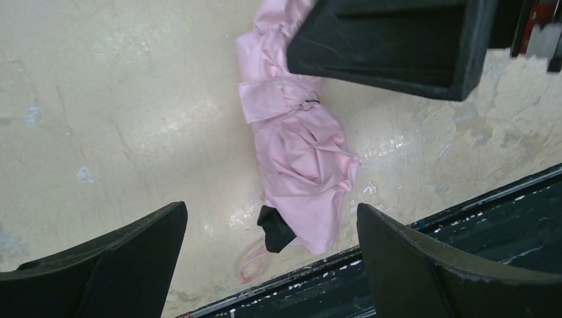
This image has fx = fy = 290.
What is the depth value of the spot at (141, 232)? I need it in centimetres. A rough figure will do. -> 10
What is the depth value of the spot at (23, 134)? I need it in centimetres. A rough figure will do. -> 27
What is the depth value of the spot at (344, 187)? I need it in centimetres. A rough figure will do. -> 22
What is the depth value of the spot at (230, 130)? I need it in centimetres. A rough figure will do. -> 27
